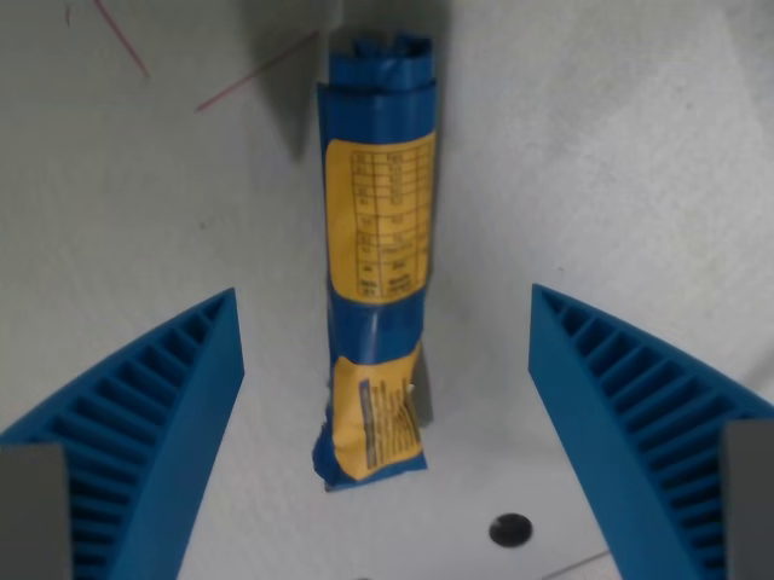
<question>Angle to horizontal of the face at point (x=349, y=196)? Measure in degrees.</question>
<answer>36</answer>
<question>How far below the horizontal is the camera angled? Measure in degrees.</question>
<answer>65</answer>
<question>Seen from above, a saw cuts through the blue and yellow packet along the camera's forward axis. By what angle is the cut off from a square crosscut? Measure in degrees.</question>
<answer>90</answer>
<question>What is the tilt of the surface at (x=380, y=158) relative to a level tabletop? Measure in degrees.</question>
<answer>12</answer>
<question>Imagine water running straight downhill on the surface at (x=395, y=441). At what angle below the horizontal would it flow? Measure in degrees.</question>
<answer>30</answer>
